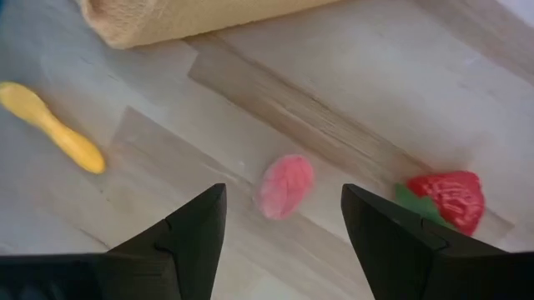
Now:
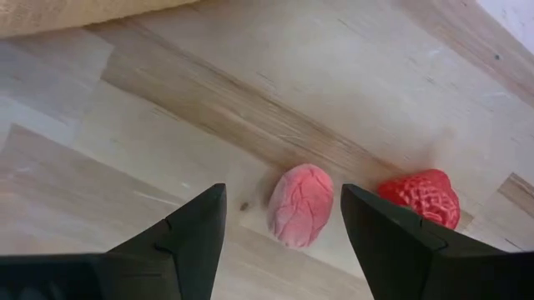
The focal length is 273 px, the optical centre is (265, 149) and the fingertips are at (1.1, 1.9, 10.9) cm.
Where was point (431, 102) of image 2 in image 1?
[464, 107]
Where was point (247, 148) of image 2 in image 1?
[291, 136]
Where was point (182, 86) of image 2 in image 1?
[245, 83]
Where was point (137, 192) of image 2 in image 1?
[204, 164]
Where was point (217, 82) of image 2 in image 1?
[271, 81]
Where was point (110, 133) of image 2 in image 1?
[189, 117]
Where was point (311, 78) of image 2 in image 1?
[350, 81]
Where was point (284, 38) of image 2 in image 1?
[329, 47]
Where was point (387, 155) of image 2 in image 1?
[417, 153]
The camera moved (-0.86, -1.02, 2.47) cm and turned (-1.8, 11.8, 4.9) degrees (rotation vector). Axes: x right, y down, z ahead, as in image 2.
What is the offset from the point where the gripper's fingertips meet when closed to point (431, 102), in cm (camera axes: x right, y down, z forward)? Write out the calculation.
In image 1: (464, 107)
Lens distortion: small
With the camera's turn undone = (464, 107) rotated by (1.8, -11.8, -4.9) degrees = (385, 91)
Shift in x = 385 - 431 = -46 px
Pixels from centre = 385 - 265 = 120 px
Depth = (focal length * move right - pixels from centre * move ahead) / shift = (273 * (-0.86) - 120 * 2.47) / (-46) = (-234.78 - 296.4) / (-46) = -531.18 / (-46) = 11.5 cm
Right of the camera = (x - centre x) * depth / focal length = (431 - 265) * 11.5 / 273 = 7.0 cm
Down from the camera = (y - centre y) * depth / focal length = (102 - 149) * 11.5 / 273 = -2.0 cm
From the fingertips = (right, down, depth) - fingertips = (7.0, -2.0, 11.5) - (1.1, 1.9, 10.9) = (5.9, -3.9, 0.6) cm
Between the fingers? no
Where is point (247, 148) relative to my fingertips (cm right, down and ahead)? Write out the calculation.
In image 1: (291, 136)
Lens distortion: small
With the camera's turn undone = (291, 136) rotated by (1.8, -11.8, -4.9) degrees = (233, 128)
Shift in y = 128 - 148 = -20 px
Pixels from centre = 128 - 149 = -21 px
Depth = (focal length * move down - pixels from centre * move ahead) / shift = (273 * (-1.02) - (-21) * 2.47) / (-20) = (-278.46 - (-51.87)) / (-20) = -226.59 / (-20) = 11.3 cm
Right of the camera = (x - centre x) * depth / focal length = (247 - 265) * 11.3 / 273 = -0.7 cm
Down from the camera = (y - centre y) * depth / focal length = (148 - 149) * 11.3 / 273 = 0.0 cm
From the fingertips = (right, down, depth) - fingertips = (-0.7, 0.0, 11.3) - (1.1, 1.9, 10.9) = (-1.8, -1.9, 0.4) cm
Between the fingers? maybe
